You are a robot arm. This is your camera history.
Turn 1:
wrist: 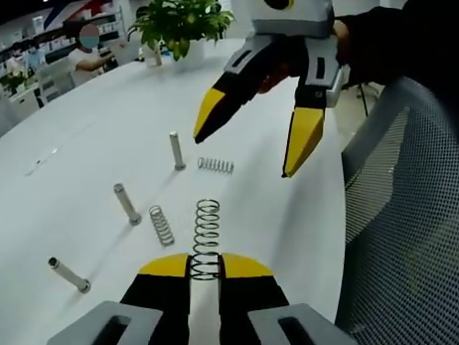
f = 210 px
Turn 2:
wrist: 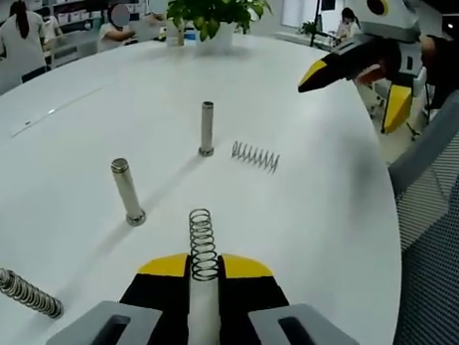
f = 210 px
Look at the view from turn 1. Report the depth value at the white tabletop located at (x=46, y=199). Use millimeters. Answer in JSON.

{"result_mm": 255}

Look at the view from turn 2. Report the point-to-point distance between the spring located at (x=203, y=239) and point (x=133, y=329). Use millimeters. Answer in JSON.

{"result_mm": 107}

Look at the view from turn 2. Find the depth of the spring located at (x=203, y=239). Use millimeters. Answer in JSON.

{"result_mm": 152}

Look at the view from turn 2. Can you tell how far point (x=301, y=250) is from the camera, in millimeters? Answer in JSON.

{"result_mm": 150}

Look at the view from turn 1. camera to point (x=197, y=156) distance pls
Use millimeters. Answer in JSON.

{"result_mm": 328}

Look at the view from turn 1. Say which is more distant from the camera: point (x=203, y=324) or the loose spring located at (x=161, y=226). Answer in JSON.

{"result": "loose spring located at (x=161, y=226)"}

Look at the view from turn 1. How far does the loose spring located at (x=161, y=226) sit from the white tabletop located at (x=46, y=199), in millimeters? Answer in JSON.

{"result_mm": 234}

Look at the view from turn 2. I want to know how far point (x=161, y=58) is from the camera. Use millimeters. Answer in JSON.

{"result_mm": 629}

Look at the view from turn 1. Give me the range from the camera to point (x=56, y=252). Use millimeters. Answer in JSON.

{"result_mm": 186}

